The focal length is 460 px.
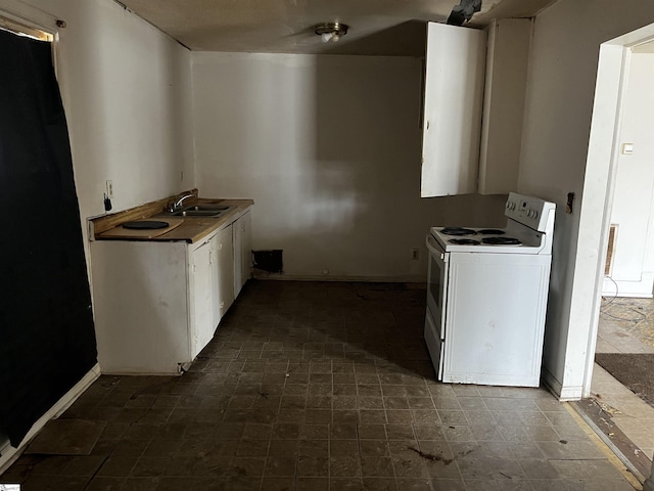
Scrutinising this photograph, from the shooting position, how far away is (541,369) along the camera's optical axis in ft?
9.29

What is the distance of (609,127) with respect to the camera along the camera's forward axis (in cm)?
233

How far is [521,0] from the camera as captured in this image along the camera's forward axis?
2695 millimetres

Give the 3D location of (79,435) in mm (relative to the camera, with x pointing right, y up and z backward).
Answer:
(-1179, -902, -2199)

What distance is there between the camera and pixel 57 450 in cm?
208

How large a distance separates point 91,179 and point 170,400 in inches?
52.0

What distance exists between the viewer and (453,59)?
3139 mm

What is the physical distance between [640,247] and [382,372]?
10.5ft

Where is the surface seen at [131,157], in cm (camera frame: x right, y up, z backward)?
(-135, 61, -319)

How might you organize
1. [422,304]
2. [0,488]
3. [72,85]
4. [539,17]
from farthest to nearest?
[422,304] > [539,17] > [72,85] > [0,488]

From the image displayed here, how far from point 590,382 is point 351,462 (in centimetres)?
151

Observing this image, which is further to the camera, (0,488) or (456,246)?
(456,246)

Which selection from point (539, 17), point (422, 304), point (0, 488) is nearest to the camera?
point (0, 488)

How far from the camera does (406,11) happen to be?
311cm

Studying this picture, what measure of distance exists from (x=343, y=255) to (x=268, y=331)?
1.59 metres

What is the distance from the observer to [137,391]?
104 inches

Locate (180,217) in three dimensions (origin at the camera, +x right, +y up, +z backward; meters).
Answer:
(-1.12, 0.22, -3.54)

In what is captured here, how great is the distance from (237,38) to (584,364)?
3.57m

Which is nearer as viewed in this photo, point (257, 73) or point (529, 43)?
point (529, 43)

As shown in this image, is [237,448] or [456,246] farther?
[456,246]

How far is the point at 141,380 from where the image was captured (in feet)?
9.07

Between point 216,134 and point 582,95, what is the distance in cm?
336

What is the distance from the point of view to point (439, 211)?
4785mm
